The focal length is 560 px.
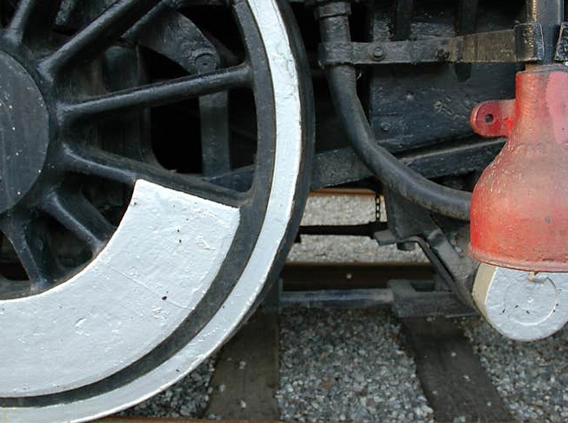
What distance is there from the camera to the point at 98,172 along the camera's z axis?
1397mm

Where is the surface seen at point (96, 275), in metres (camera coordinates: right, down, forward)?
(-0.45, 0.15, 1.34)

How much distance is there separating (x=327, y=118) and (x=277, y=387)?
3.10 ft

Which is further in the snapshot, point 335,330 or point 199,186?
point 335,330

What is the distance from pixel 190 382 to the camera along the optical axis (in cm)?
202

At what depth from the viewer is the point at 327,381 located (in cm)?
200

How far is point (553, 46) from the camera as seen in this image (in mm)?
910

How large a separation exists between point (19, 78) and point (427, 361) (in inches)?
66.0

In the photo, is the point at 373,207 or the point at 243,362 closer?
the point at 243,362

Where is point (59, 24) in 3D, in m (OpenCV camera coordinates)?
(-0.63, -0.52, 1.56)

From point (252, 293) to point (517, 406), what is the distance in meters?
1.09

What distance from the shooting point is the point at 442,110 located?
5.20 feet

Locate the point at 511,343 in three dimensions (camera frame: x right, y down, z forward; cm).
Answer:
(91, 53, 227)

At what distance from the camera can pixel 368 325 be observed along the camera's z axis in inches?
94.0

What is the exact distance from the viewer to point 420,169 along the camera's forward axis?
5.13 ft

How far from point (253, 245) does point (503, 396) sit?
3.78 feet

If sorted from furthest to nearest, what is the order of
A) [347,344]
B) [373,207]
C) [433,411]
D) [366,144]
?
[373,207]
[347,344]
[433,411]
[366,144]

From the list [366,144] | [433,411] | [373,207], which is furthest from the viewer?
[373,207]

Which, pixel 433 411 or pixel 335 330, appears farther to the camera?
pixel 335 330

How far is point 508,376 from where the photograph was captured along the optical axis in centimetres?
206

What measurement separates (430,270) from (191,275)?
73.2 inches

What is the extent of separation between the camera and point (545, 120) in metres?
0.92

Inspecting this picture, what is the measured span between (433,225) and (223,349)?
1.01 m
